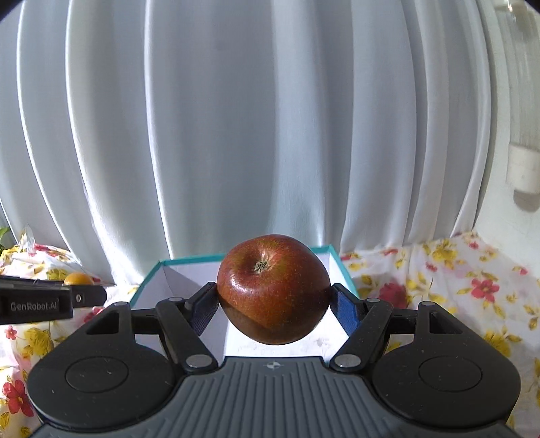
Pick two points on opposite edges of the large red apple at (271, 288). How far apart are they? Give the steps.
True size ≈ 5.6 cm
Edge pixels: (235, 326), (310, 250)
Size in pixels = √((310 − 235)² + (326 − 250)²) = 107 px
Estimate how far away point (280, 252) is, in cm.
12.7
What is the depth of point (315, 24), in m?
0.303
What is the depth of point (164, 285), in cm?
40.0
